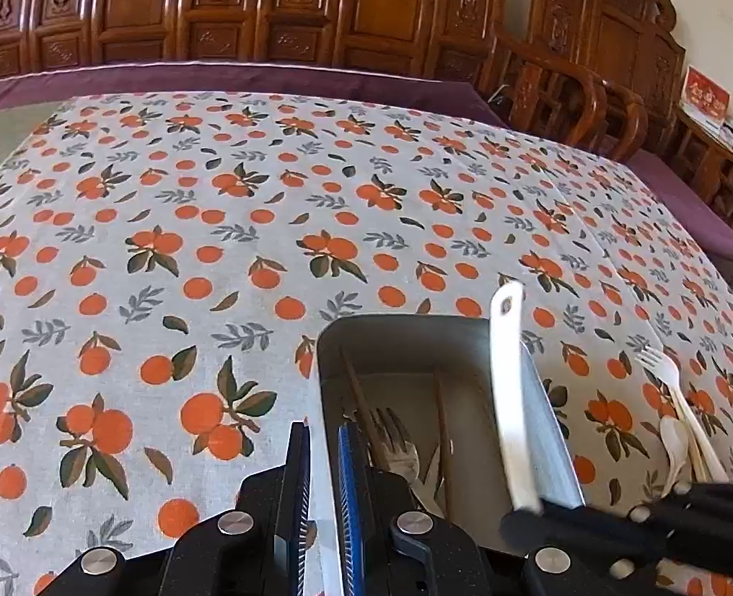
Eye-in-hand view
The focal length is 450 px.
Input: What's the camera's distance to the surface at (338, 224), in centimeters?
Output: 37.8 cm.
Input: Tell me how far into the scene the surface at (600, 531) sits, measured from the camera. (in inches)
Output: 4.8 in.
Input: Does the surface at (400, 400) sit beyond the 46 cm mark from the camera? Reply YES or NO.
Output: NO.
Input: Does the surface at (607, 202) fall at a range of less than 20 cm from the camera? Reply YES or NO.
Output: NO.
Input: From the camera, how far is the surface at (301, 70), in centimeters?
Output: 104.0 cm.
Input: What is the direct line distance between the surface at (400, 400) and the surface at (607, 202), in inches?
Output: 19.8 in.
